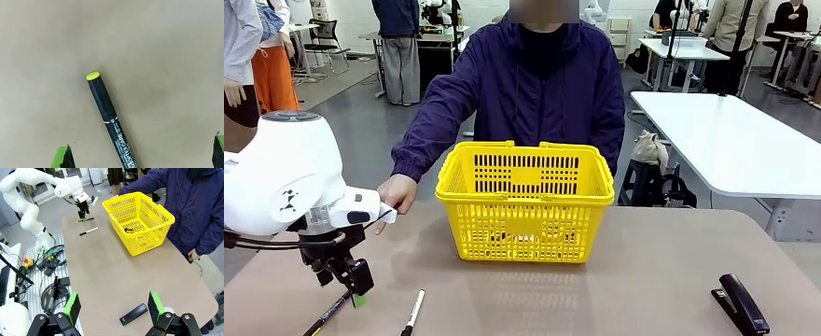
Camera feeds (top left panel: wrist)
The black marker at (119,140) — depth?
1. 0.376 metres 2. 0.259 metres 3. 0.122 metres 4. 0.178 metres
4

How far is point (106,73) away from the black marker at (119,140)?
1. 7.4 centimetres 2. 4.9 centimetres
2

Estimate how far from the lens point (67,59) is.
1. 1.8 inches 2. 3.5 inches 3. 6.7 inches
3

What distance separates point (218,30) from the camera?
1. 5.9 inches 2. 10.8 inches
1

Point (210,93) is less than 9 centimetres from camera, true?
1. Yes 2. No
2

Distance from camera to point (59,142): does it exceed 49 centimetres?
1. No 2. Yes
1

